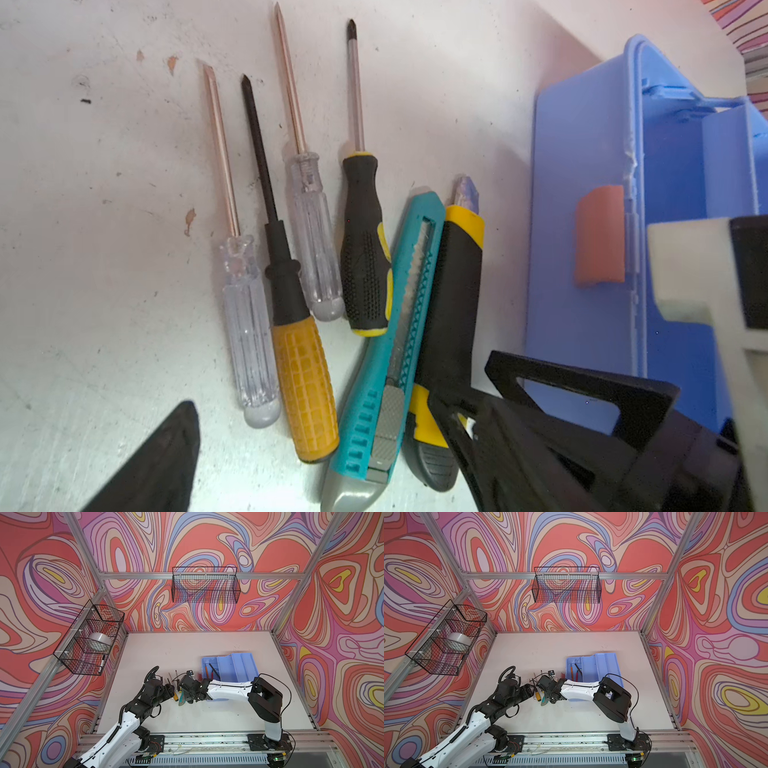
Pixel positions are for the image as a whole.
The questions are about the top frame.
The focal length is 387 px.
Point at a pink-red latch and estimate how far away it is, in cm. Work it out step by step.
Position in the image: (597, 237)
Opposite edges: (599, 187), (599, 282)
Size in the image = 282 - 187 = 95 px
Physical size ≈ 4.8 cm
Depth = focal length × physical size / size in the image = 387 × 4.8 / 95 = 19.6 cm
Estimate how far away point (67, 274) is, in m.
0.141
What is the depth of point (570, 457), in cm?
12.7
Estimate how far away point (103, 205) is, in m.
0.149
